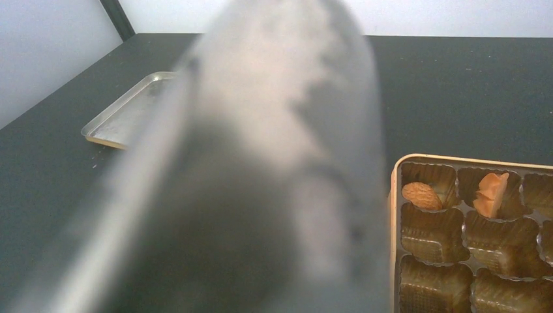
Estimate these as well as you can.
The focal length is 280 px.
how far away is pixel x=51, y=78 from the camera in this shot
I need it in inches. No need to be exact.

25 inches.

Need to know the nearer one: pixel x=441, y=244 or pixel x=70, y=222.

Pixel x=441, y=244.

how far away is pixel x=441, y=244 from pixel x=55, y=282
I need it in inches. No need to be exact.

14 inches.

I need the actual distance from pixel x=51, y=78 to pixel x=456, y=148, not the on-screen one. I need it in inches. No need to be exact.

31 inches.

Say whether pixel x=456, y=148 is located less than 23 inches from the camera that shot this.

Yes.

Estimate how far from the lens pixel x=32, y=246 is. I need it in inches. No need to be exact.

12 inches.

I need the actual distance from pixel x=394, y=122 to pixel x=32, y=246, not the on-screen one. I need it in inches. No need to be exact.

17 inches.

For this photo, is pixel x=55, y=282 or pixel x=394, y=122 closer to the camera?

Pixel x=55, y=282.

